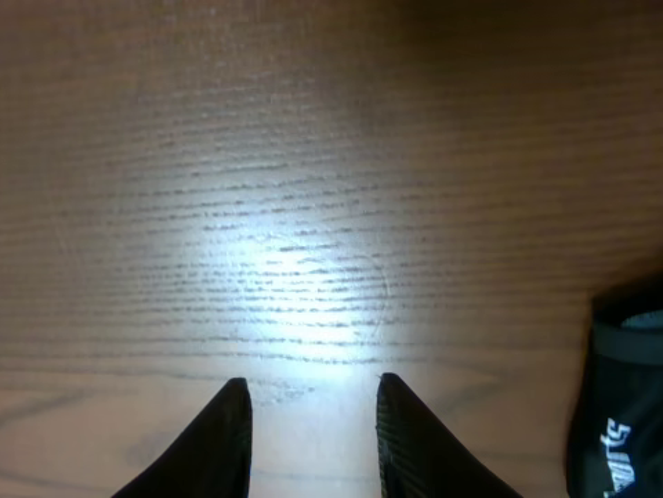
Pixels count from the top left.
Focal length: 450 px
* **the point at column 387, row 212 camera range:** 165 mm.
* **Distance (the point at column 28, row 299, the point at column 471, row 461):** 194 mm.
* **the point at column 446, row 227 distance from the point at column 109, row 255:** 132 mm.
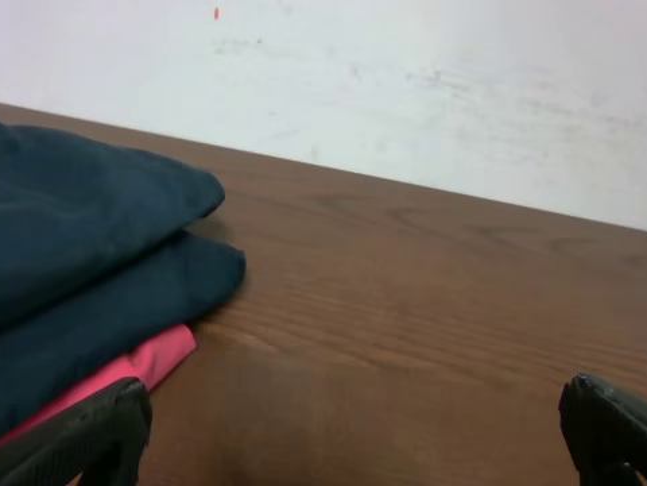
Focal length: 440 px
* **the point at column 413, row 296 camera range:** 402 mm.
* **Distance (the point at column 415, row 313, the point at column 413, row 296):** 25 mm.
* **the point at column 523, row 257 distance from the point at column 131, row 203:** 413 mm.
